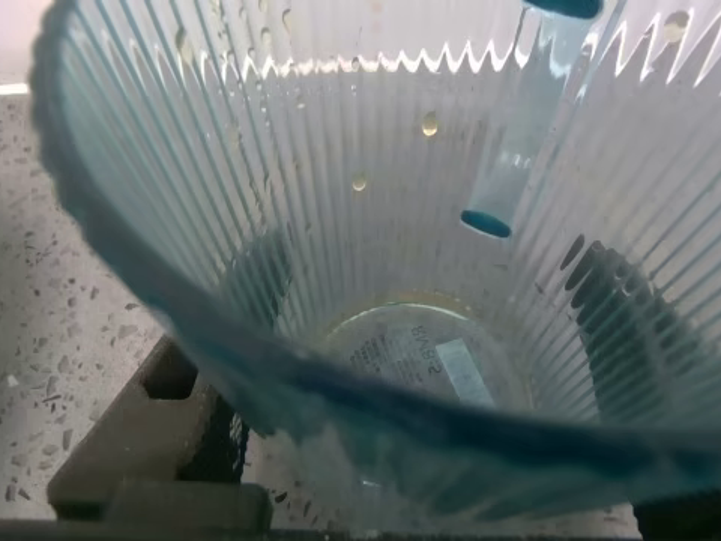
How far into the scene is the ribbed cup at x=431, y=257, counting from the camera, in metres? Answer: 0.161 m
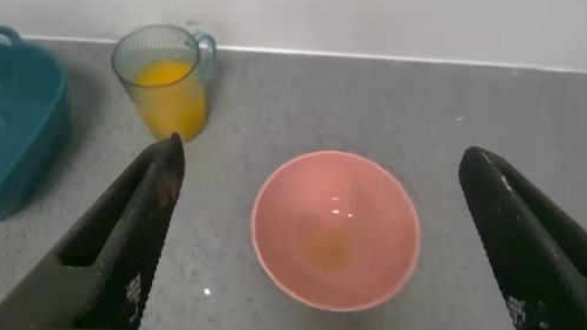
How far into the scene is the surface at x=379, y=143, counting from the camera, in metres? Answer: 0.463 m
